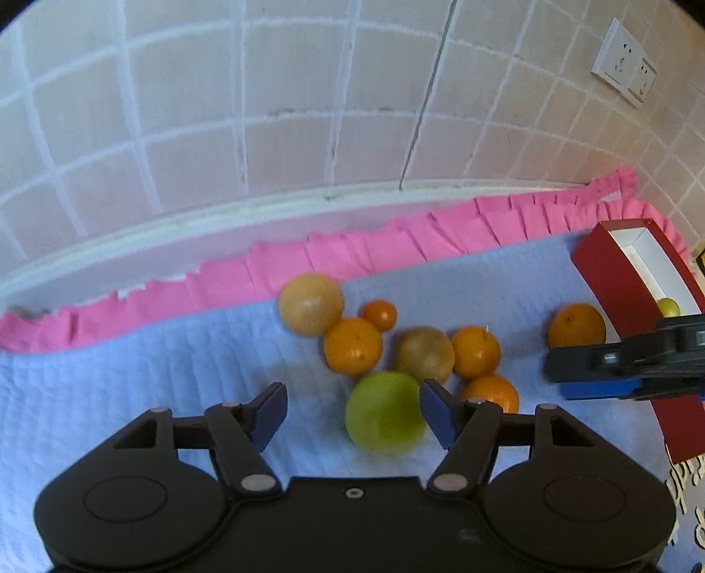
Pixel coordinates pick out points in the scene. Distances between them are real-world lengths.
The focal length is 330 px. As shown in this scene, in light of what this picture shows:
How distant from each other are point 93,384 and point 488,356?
0.269 meters

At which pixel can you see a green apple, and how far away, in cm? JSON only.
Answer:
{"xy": [385, 412], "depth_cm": 16.7}

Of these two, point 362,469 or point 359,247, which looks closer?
point 362,469

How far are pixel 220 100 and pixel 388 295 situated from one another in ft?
0.625

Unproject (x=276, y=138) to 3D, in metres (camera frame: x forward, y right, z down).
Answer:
(0.215, -0.058, -0.123)

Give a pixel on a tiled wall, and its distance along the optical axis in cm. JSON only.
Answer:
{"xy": [264, 110], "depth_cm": 19.2}

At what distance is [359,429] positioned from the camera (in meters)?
0.169

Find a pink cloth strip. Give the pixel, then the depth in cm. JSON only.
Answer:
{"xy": [353, 251], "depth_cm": 26.9}

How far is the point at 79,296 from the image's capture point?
221 mm

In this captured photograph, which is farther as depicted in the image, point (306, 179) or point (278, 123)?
point (306, 179)

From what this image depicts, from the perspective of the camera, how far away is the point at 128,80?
12.8 centimetres

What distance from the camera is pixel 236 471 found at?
2.41 inches

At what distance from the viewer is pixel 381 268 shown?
26.9cm

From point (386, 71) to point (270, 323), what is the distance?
0.204 m

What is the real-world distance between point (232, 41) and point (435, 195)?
0.242 m

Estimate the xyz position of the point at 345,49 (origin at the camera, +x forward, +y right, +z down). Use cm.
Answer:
(17.1, -0.6, -17.2)

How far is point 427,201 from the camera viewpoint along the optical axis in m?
0.313

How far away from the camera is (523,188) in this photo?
357 millimetres

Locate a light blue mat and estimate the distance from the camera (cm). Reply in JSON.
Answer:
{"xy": [132, 374], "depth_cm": 17.0}

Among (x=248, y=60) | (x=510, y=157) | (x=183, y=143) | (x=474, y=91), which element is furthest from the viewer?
(x=510, y=157)

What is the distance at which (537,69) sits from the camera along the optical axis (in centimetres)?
21.5
